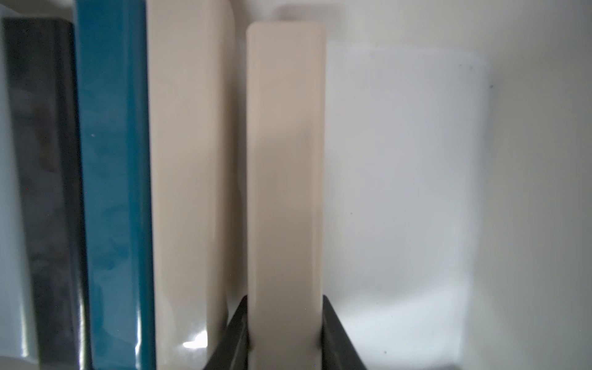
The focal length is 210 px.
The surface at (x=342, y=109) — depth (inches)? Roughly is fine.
That's 4 inches.

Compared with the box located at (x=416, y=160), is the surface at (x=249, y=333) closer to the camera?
Yep

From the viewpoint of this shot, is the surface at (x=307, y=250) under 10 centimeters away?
Yep

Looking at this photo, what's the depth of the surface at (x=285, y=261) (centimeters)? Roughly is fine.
7 centimeters or so.

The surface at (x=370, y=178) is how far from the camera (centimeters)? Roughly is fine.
The depth is 10 centimeters.

